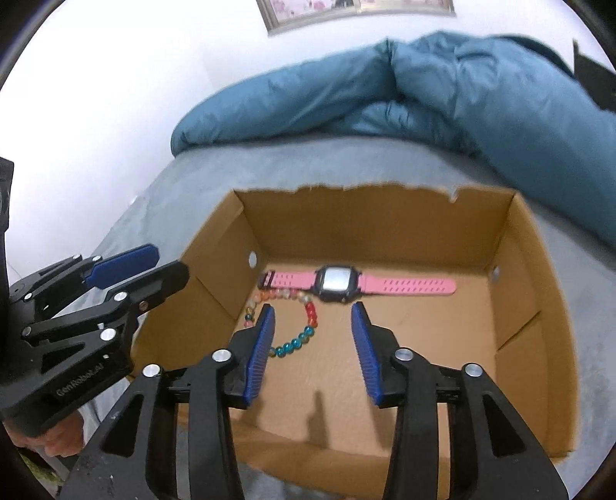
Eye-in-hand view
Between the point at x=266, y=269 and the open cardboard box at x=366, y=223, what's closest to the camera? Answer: That would be the open cardboard box at x=366, y=223.
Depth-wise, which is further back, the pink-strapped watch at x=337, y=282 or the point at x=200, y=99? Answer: Farther: the point at x=200, y=99
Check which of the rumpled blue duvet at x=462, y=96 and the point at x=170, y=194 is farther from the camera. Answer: The point at x=170, y=194.
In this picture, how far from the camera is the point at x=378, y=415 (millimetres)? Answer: I'd say 164 mm.
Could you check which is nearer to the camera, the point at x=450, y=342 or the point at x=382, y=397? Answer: The point at x=382, y=397 is closest.
